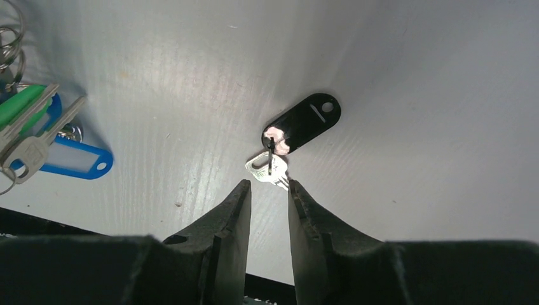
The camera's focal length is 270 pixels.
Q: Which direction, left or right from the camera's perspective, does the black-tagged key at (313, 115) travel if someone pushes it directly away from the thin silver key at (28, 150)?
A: right
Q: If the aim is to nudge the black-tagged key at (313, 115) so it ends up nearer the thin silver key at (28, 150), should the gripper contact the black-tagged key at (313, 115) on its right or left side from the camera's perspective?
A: right
